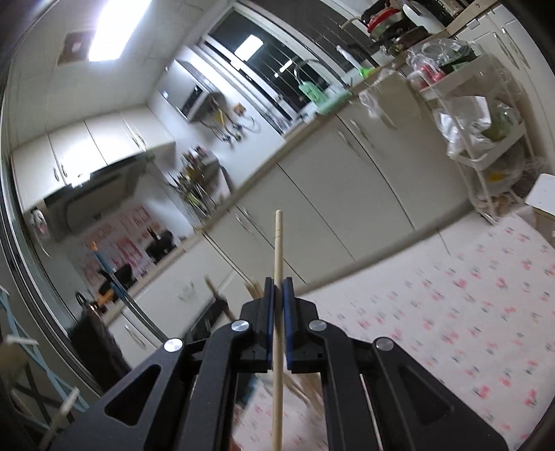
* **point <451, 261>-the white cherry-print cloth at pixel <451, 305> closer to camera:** white cherry-print cloth at pixel <451, 305>
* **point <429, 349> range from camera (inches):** 6.9
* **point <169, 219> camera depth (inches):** 73.5
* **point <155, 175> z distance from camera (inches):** 73.8
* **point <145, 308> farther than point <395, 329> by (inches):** 26.7
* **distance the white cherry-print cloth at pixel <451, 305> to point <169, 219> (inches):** 83.3
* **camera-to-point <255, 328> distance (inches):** 3.2
